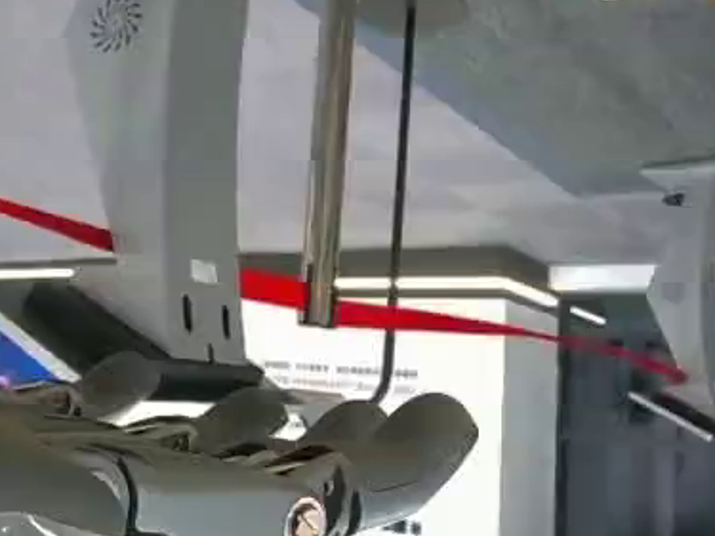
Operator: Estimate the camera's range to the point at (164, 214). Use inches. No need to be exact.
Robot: Roughly 42 in from the viewpoint.
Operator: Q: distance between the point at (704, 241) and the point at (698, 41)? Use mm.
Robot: Looks like 1322 mm.
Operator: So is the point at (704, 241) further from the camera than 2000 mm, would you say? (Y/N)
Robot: Y
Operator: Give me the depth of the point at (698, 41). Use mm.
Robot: Roughly 2409 mm.
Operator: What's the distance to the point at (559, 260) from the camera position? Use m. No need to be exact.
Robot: Roughly 5.67 m.
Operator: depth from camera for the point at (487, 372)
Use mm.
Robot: Close to 5420 mm.
